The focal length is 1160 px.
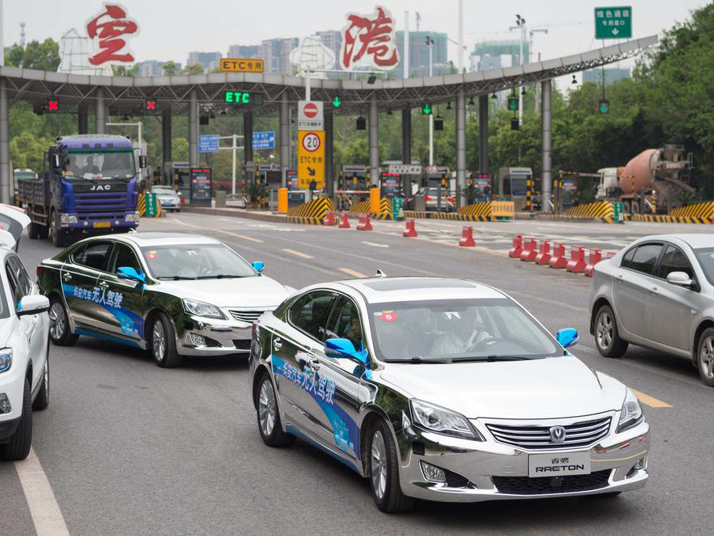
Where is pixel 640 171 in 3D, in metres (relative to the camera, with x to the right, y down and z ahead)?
(15.75, -5.34, 64.23)

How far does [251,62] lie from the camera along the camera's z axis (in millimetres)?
72759

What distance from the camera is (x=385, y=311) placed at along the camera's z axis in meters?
8.07

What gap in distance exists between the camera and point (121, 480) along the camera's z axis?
26.5 ft

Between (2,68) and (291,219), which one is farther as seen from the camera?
(2,68)

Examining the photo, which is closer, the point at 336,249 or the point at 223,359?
the point at 223,359

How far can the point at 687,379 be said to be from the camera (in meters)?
12.5

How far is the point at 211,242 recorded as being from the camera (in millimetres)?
14901

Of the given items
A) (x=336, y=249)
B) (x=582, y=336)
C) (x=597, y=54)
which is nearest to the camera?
(x=582, y=336)

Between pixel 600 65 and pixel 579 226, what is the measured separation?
19287 millimetres

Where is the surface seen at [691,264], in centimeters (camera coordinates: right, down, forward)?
(362, -4, 1250)

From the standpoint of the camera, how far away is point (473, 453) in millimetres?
6593

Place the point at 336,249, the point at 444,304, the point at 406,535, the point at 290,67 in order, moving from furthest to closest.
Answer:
1. the point at 290,67
2. the point at 336,249
3. the point at 444,304
4. the point at 406,535

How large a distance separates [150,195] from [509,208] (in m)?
18.1

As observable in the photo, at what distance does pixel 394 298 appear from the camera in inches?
323

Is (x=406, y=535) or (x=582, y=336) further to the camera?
(x=582, y=336)

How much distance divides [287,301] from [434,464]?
10.3ft

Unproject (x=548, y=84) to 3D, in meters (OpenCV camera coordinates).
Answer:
(11.47, -10.94, 69.17)

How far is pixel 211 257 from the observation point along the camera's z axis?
14.7 metres

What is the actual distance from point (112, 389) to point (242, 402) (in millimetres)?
1634

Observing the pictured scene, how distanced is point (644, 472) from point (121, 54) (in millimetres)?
68816

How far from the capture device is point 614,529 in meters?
6.83

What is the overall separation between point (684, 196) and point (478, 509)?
60.8 metres
